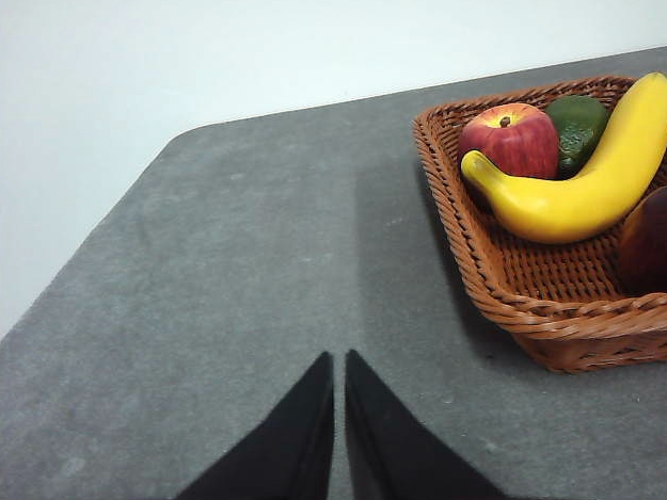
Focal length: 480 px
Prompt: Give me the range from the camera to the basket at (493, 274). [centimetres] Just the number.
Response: 22.7

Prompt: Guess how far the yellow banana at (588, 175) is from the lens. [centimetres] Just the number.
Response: 30.3

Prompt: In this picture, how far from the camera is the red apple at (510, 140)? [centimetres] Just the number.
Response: 32.2

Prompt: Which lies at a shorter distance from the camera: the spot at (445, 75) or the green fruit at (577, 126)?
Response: green fruit at (577, 126)

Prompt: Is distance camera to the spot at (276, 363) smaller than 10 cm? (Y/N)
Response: N.

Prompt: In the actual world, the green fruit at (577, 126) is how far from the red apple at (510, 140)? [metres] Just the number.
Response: 0.070

